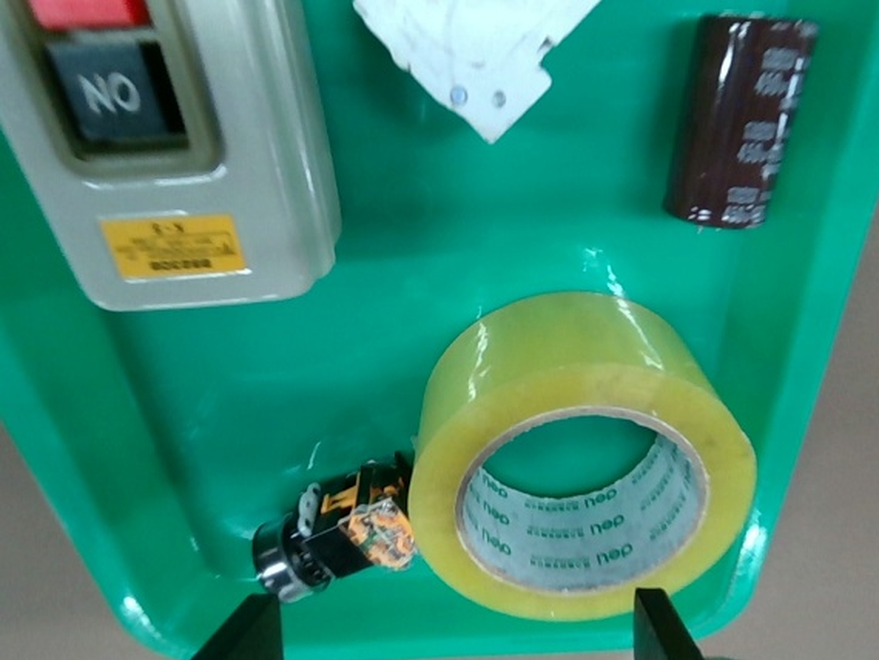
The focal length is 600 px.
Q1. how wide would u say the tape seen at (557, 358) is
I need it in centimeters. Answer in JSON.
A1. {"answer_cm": 10.5}

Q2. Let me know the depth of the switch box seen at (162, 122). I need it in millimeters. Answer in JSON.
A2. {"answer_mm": 121}

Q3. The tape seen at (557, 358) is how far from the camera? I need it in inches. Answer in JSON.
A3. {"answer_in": 6.5}

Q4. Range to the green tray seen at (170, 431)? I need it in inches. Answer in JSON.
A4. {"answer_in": 8.7}

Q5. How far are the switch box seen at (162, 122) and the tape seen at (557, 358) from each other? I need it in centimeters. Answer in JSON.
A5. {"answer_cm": 10.7}

